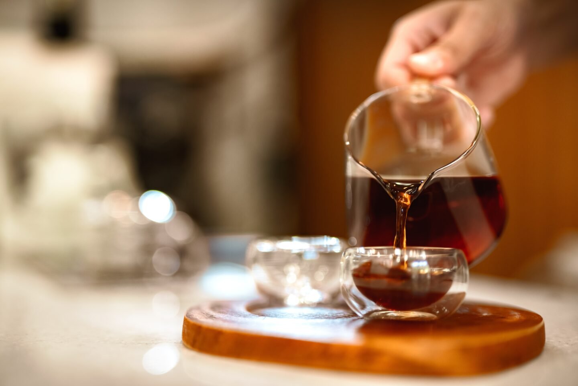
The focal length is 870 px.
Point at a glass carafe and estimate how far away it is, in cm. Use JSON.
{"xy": [422, 173], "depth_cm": 59.0}
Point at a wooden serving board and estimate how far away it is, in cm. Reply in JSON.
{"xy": [367, 339], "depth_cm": 44.9}
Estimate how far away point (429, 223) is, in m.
0.557
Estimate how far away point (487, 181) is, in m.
0.572
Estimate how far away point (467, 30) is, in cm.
67.7
